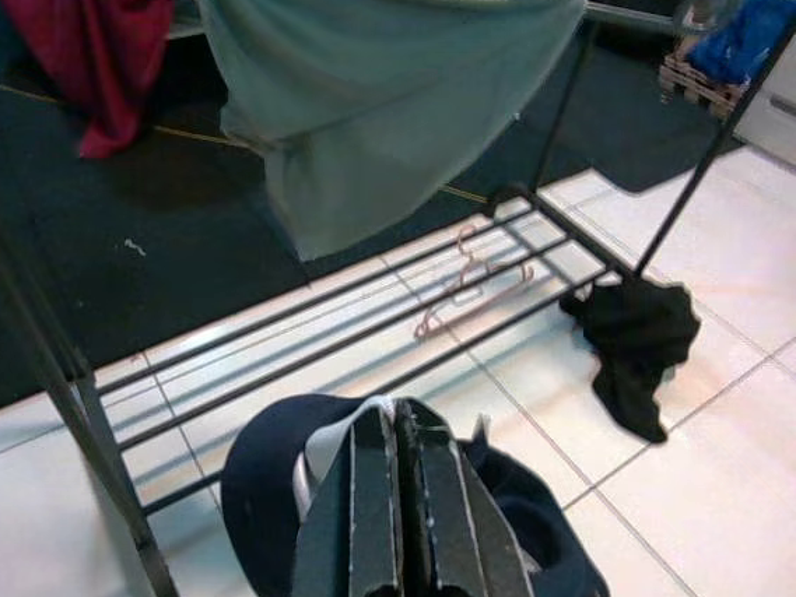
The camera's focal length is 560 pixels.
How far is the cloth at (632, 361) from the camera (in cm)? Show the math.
Real size ≈ 20.1 cm
Edges: (596, 376), (694, 337)
Size in the image = sqrt((694 - 596)^2 + (376 - 337)^2) = 105 px
Distance = focal length * real size / size in the image = 560 * 20.1 / 105 = 107.2 cm
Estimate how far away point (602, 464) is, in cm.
100.6
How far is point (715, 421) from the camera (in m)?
1.091
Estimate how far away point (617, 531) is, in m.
0.929
